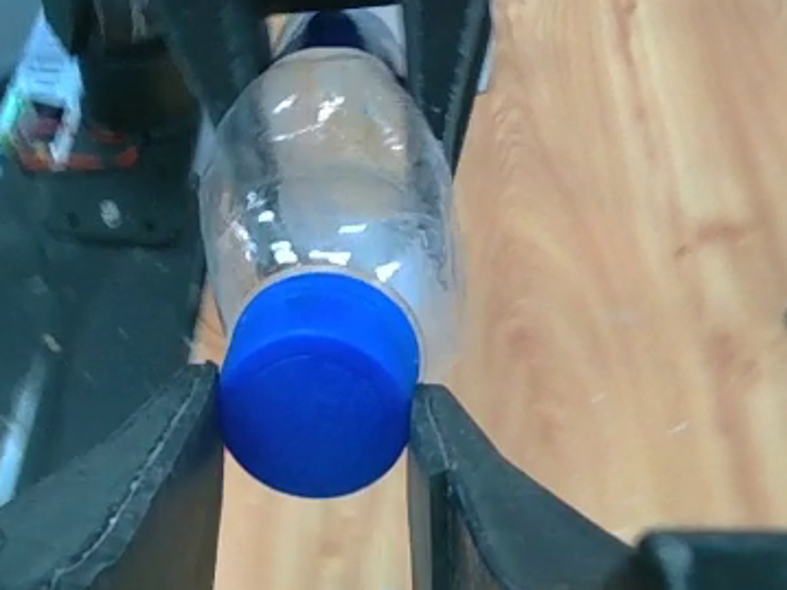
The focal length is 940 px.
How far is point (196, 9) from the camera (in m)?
0.189
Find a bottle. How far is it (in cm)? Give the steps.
Pixel: (327, 185)
Endpoints: (210, 266), (456, 242)
Size in pixels = sqrt((456 - 210)**2 + (266 - 242)**2) = 247 px
Real size ~ 4.5 cm
Depth = focal length * real size / size in pixels = 940 * 4.5 / 247 = 17.1 cm
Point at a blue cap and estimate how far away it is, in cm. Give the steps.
Pixel: (321, 367)
Endpoints: (298, 493), (338, 275)
Size in pixels = sqrt((338 - 298)**2 + (493 - 275)**2) = 222 px
Real size ~ 3.4 cm
Depth = focal length * real size / size in pixels = 940 * 3.4 / 222 = 14.4 cm
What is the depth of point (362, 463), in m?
0.140
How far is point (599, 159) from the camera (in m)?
0.565
